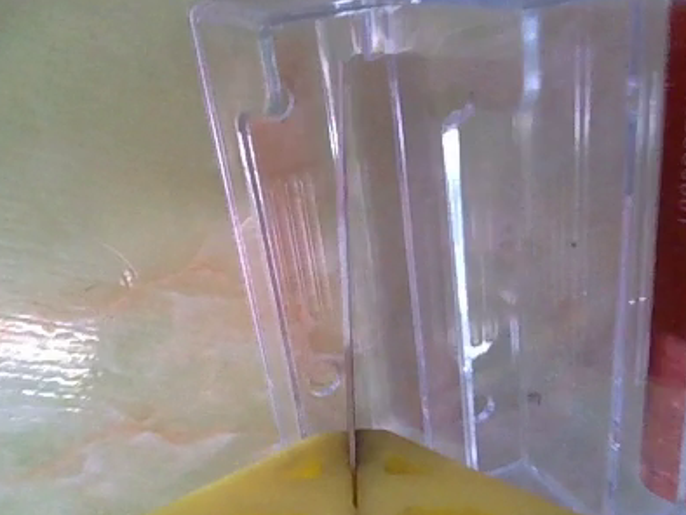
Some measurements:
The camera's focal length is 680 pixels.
The z-distance from the camera to the spot at (195, 13) is 11 centimetres.
The spot at (437, 305) has a depth from the camera of 15 centimetres.
Comparing how far the spot at (310, 70) and the spot at (286, 428) are from the camera, the nearer is the spot at (310, 70).
